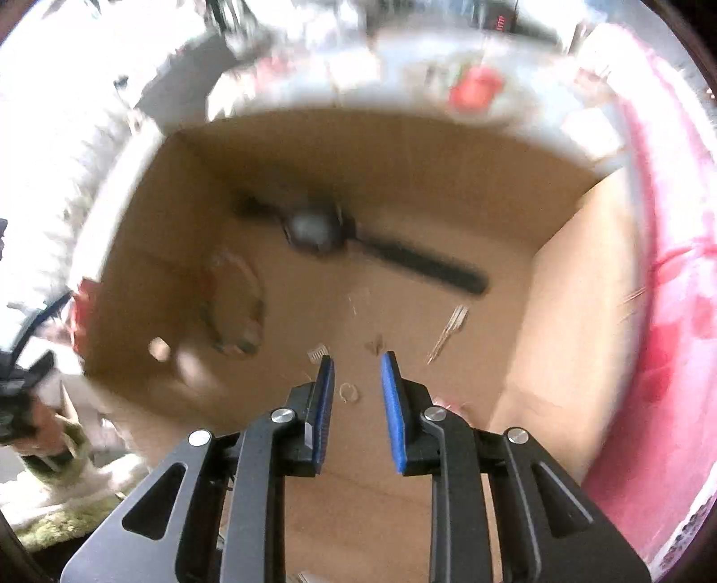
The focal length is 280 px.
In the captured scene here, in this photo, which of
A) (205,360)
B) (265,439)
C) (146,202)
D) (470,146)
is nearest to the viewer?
(265,439)

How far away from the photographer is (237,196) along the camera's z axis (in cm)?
24.2

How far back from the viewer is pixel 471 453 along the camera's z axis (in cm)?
5.8

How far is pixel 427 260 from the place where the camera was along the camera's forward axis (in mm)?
189

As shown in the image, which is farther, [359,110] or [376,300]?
[376,300]

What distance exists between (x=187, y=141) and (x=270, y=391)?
0.22m

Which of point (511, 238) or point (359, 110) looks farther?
point (511, 238)

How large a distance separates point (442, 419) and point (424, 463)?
0.01 meters

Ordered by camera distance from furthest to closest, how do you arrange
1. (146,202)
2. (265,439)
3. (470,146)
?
(146,202) > (470,146) > (265,439)

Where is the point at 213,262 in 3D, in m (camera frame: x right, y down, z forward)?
(-0.134, -0.032, 0.233)

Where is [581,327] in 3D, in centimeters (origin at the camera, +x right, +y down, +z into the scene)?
(10.4, 1.4, 9.5)

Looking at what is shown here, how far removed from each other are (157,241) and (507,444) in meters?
0.26

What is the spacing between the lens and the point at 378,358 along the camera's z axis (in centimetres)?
18.4

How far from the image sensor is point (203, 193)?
218 mm

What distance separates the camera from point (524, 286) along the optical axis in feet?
0.56

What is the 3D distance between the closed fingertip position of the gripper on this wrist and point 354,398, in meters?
0.06

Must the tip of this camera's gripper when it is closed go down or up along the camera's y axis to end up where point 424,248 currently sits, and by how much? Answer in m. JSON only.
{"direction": "up", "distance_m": 0.071}

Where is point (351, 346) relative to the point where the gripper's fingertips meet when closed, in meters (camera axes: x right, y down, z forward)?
(-0.005, -0.002, 0.061)

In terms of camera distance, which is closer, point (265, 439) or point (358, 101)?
point (265, 439)

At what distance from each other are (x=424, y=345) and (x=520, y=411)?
0.255 ft

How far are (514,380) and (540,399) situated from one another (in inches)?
1.62

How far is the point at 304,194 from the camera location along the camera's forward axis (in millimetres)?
214

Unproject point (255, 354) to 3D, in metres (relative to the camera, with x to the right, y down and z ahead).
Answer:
(-0.080, 0.046, 0.206)

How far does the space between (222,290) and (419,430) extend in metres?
0.21

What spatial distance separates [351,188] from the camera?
0.20 m

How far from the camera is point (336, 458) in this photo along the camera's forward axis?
0.18 m

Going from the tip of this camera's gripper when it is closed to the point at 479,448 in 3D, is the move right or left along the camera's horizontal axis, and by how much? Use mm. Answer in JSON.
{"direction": "right", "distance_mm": 34}
